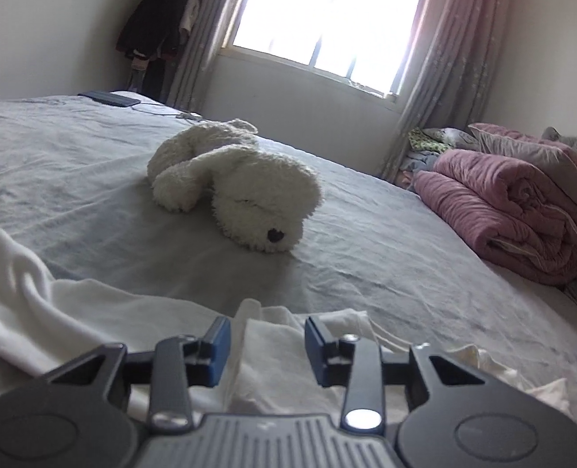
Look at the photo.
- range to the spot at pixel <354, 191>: 94 centimetres
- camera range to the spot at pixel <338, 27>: 220 centimetres
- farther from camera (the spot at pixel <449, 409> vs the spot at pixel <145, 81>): the spot at pixel <145, 81>
